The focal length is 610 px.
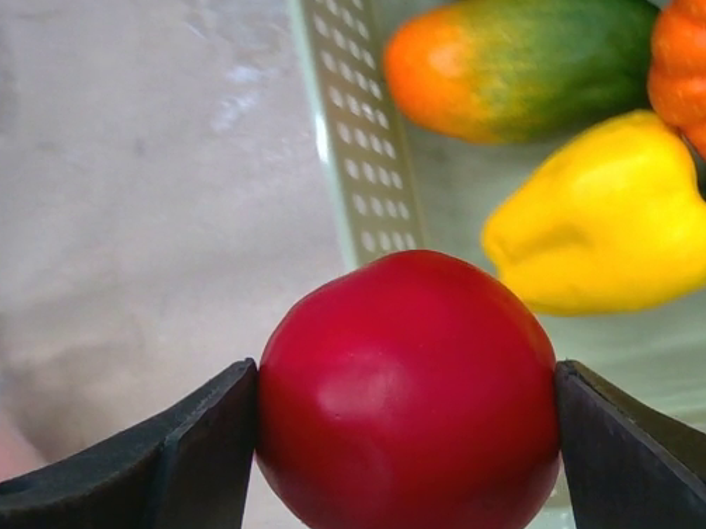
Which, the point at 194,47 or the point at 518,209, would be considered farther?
the point at 194,47

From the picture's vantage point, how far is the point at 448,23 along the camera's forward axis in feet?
0.799

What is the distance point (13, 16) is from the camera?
0.408 meters

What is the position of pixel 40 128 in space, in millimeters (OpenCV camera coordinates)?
(-193, -84, 402)

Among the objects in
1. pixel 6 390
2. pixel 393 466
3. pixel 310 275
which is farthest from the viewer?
pixel 6 390

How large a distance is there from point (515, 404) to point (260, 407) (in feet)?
0.185

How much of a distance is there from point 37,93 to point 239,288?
186 mm

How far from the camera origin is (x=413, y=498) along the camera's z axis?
0.119 meters

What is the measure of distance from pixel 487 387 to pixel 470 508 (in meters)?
0.025

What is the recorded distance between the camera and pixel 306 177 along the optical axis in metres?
0.332

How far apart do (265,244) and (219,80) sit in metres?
0.096

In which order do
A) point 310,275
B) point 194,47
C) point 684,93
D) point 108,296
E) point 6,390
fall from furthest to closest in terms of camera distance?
point 6,390 → point 108,296 → point 194,47 → point 310,275 → point 684,93

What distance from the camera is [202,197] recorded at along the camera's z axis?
14.06 inches

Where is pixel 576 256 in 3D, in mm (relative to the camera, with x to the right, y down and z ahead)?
(83, -3, 219)

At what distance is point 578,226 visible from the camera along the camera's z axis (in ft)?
0.705

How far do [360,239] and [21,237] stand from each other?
274mm

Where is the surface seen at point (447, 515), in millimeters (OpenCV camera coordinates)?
(19, 51, 120)

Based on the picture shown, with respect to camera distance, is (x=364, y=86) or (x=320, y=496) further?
(x=364, y=86)

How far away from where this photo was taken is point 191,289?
0.362 m

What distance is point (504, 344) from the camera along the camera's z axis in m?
0.129

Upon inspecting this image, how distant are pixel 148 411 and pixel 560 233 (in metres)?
0.271

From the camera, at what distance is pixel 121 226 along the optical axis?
0.380 meters

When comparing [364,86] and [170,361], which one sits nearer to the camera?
[364,86]
